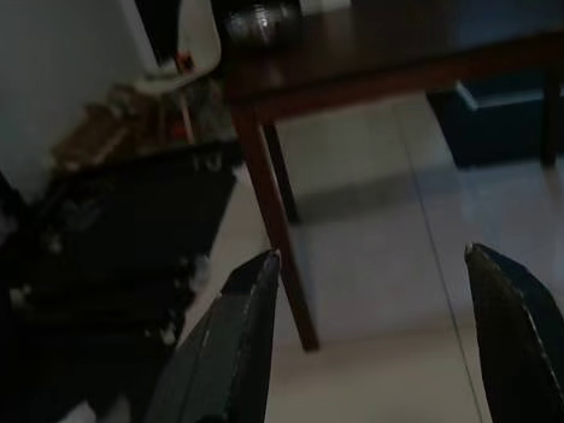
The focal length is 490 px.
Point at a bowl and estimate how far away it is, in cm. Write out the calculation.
Pixel: (262, 27)
Opposite edges: (225, 25), (299, 25)
Apparent size = 299 - 225 = 74 px
Real size: about 15.1 cm
Distance = focal length * real size / apparent size = 490 * 15.1 / 74 = 100.0 cm
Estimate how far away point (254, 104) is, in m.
0.826
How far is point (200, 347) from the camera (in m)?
0.078
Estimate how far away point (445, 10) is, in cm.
103.3
